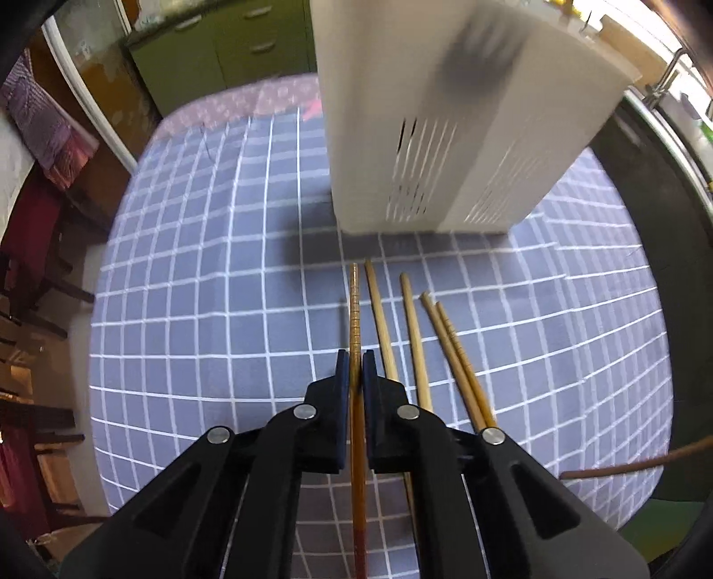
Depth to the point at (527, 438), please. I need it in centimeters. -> Estimated at 13.6 centimeters.
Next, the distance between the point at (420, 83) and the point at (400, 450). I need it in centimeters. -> My estimate is 11.8 centimeters.
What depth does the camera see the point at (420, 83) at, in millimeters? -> I'd estimate 74 millimeters.
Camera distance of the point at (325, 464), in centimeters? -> 6.5 centimeters or so.
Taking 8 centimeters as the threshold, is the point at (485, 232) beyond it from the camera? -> Yes.
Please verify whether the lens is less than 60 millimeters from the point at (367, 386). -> No.
